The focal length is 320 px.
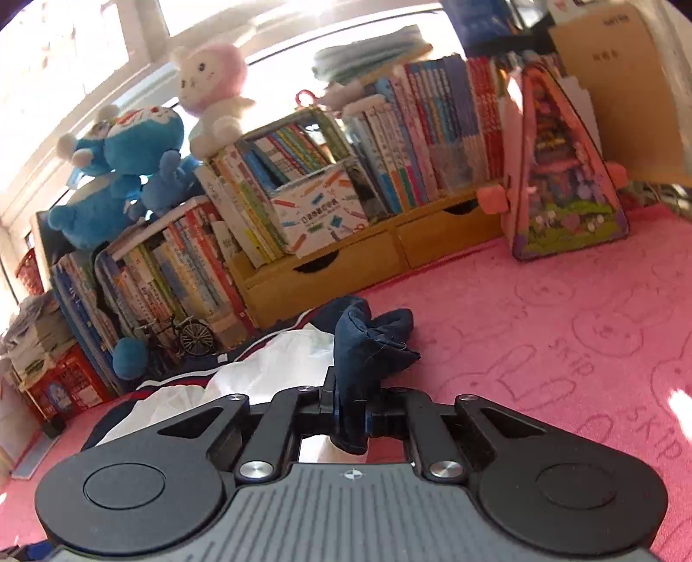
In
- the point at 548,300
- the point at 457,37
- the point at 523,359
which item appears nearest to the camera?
the point at 523,359

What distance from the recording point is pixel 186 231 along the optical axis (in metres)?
0.467

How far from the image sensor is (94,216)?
1.347ft

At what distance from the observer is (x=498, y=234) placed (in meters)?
0.461

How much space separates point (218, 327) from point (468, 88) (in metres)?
0.560

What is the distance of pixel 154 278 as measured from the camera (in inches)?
18.93

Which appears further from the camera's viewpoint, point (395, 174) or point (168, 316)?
point (168, 316)

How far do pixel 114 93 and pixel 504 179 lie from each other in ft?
2.544

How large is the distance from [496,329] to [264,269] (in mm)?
356

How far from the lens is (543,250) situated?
0.356 metres

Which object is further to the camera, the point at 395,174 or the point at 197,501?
the point at 395,174

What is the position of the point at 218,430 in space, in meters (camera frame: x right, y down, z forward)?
(-0.033, 0.032, 0.069)

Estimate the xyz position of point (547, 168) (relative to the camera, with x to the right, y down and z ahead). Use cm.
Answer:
(23.6, -15.8, 32.1)

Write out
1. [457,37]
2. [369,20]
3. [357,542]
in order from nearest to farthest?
[357,542], [457,37], [369,20]

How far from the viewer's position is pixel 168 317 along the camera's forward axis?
0.501 metres

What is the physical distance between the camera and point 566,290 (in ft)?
0.927

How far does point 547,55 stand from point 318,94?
0.405 m

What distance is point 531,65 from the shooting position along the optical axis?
251mm

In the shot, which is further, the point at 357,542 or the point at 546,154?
the point at 546,154

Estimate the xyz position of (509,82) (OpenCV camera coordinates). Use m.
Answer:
(0.201, -0.279, 0.315)

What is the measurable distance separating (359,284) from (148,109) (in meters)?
0.473

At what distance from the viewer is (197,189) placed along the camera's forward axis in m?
0.478

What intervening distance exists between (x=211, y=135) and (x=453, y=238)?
16.42 inches
